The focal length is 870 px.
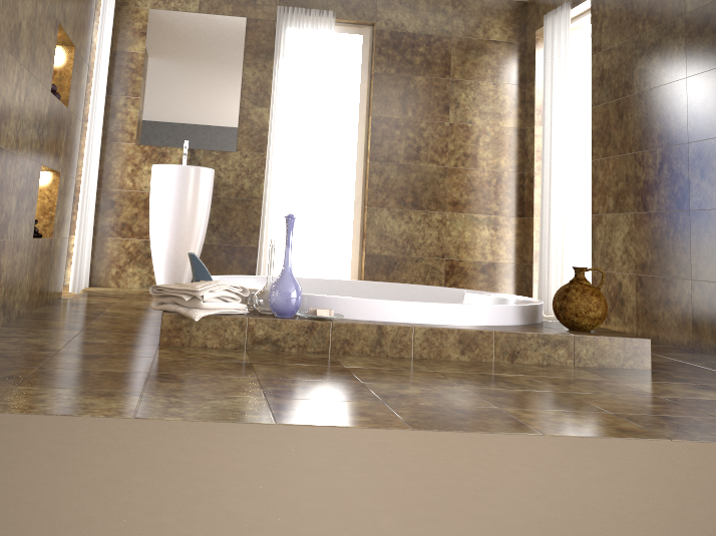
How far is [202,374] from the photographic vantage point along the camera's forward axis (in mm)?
2848

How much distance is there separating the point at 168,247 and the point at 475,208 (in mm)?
2428

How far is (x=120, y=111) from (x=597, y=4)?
3.57 metres

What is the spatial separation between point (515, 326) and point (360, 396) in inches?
58.6

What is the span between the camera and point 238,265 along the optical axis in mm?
6681

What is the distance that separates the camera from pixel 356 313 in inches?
147

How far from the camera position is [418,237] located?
692 centimetres

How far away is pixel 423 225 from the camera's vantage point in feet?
22.7

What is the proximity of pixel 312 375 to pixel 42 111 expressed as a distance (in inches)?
77.5

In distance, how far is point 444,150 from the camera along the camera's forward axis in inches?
273

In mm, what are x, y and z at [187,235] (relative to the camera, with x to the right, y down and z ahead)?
(-1211, -223, 6203)

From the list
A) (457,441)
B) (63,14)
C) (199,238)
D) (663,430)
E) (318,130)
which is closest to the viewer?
(457,441)

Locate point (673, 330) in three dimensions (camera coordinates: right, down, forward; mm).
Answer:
(1677, 304, 4933)

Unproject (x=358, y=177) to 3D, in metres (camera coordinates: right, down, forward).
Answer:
(0.01, -0.71, 6.92)

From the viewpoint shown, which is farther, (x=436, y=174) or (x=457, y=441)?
(x=436, y=174)

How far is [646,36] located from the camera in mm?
5122

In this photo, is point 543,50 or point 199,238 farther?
point 543,50

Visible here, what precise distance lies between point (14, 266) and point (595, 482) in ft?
9.06

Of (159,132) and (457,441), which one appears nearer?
(457,441)

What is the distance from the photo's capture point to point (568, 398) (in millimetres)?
2924

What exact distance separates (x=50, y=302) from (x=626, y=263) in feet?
11.0

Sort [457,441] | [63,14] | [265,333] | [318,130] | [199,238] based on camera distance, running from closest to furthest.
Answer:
[457,441]
[265,333]
[63,14]
[199,238]
[318,130]

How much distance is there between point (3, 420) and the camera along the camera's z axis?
6.62 ft
